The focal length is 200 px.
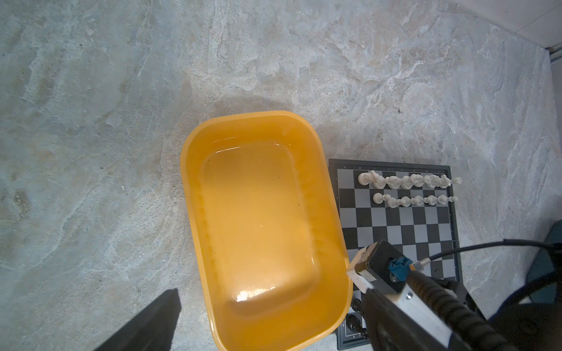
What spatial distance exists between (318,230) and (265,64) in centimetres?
25.2

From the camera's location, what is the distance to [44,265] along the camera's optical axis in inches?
8.34

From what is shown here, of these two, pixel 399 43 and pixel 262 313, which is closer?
pixel 262 313

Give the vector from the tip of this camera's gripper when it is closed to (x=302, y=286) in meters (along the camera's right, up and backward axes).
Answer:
(0.046, -0.083, -0.188)

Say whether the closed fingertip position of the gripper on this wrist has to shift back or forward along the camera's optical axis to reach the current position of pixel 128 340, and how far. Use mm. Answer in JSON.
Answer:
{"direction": "back", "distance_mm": 33}

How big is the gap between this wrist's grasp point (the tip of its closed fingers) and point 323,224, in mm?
182

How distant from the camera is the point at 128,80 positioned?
255 mm

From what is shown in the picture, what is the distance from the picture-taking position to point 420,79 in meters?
0.394

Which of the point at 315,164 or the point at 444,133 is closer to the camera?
the point at 315,164

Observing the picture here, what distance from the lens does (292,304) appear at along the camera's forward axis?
270 mm

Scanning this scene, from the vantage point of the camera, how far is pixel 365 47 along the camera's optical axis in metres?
0.365

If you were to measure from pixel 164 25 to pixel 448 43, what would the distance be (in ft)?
1.850

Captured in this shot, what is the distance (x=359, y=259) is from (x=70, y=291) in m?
0.310

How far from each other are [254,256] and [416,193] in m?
0.289

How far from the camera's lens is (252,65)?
30.3 centimetres

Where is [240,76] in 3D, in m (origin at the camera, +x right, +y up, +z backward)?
(-0.046, 0.156, -0.296)

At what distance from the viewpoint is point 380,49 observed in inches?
14.74

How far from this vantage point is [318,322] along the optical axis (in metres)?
0.233

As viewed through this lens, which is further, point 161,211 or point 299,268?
point 299,268

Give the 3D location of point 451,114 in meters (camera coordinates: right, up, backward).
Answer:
(0.376, 0.142, -0.407)

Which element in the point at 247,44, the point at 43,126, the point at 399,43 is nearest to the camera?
the point at 43,126

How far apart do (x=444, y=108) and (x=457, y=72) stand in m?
0.098

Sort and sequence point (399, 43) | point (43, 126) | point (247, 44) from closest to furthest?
point (43, 126)
point (247, 44)
point (399, 43)

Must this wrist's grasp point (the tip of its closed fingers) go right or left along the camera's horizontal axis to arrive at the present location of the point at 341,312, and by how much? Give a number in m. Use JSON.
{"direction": "right", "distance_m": 0.083}

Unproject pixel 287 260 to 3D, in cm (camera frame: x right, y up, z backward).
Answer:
(2.4, -9.9, -28.1)

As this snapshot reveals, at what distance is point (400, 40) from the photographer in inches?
15.41

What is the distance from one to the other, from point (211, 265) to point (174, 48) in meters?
0.282
